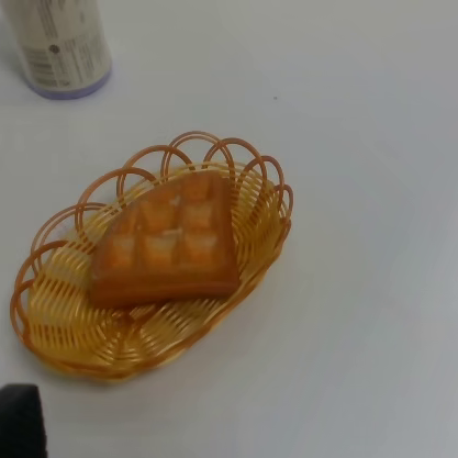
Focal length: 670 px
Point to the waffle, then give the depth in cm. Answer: 165,241, 37.3 cm
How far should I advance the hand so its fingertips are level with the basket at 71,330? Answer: Around 23.9 cm.
